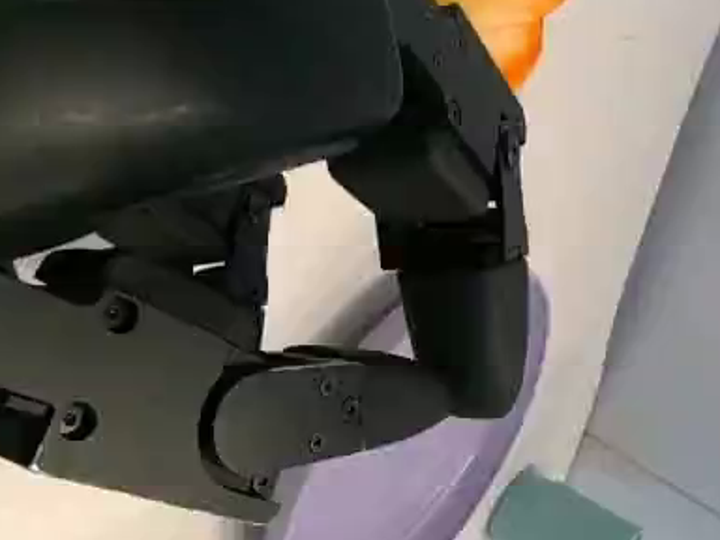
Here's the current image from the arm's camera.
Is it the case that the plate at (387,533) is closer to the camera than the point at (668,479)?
Yes.

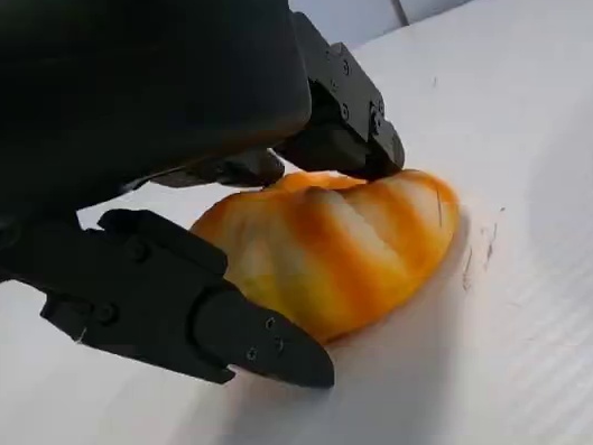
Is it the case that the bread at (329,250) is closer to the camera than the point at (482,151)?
Yes.

